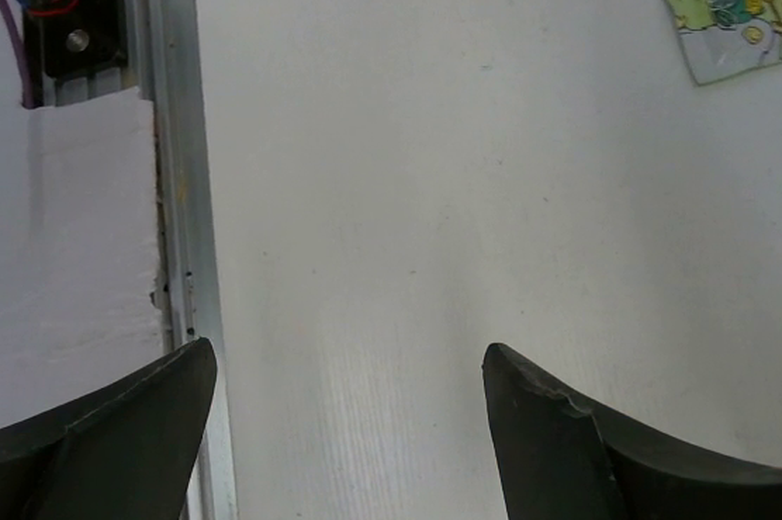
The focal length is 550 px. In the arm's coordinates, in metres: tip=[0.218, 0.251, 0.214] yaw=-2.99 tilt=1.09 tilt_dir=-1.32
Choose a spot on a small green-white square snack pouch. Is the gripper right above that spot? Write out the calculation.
Small green-white square snack pouch: at (744, 6)
Spot straight below the gripper: (423, 383)
Gap right in the picture ~ 0.199 m
Gap up in the picture ~ 0.224 m
Picture right, in the arm's axes = (cos(yaw), sin(yaw)) = (cos(-2.99), sin(-2.99)) = (-0.989, -0.151)
Picture up, in the arm's axes = (-sin(yaw), cos(yaw)) = (0.151, -0.989)
Move = gap right * picture right + gap up * picture up = 0.199 * (-0.989, -0.151) + 0.224 * (0.151, -0.989) = (-0.163, -0.252) m
New position = tip + move = (0.218, 0.251) + (-0.163, -0.252) = (0.055, -0.001) m
Distance to move = sqrt((-0.163)**2 + (-0.252)**2) = 0.300 m
Lined up (within 0.02 m)? 0.300 >= 0.02, so no
